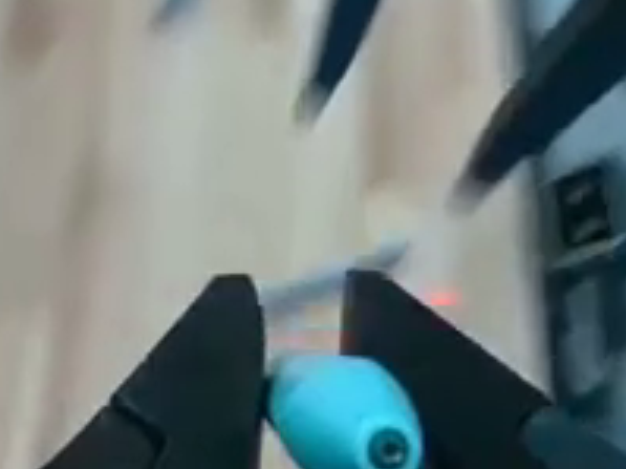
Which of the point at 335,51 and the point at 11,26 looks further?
the point at 11,26

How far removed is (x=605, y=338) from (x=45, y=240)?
250 millimetres

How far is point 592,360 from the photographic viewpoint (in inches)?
18.42

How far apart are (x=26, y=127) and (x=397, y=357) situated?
0.291m

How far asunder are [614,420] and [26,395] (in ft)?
0.850

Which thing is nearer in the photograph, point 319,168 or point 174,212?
point 174,212

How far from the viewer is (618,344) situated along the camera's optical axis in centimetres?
45.6

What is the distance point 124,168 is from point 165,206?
0.021 metres

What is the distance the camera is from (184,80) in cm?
40.1

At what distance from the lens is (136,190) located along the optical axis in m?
0.372

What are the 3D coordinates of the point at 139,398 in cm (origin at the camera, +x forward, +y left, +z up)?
(7.6, 1.3, -1.2)

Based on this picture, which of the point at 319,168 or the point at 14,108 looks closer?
the point at 14,108

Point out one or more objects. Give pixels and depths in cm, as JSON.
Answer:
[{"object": "thin pale blue stick", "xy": [341, 426], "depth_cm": 7.9}]

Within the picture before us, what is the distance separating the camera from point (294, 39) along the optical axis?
1.458 feet

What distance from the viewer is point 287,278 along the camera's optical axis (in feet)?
1.313

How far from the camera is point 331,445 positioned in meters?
0.079

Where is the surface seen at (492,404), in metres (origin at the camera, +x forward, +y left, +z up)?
(0.079, -0.013, -0.012)

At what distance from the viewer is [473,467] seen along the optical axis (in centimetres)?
7.0
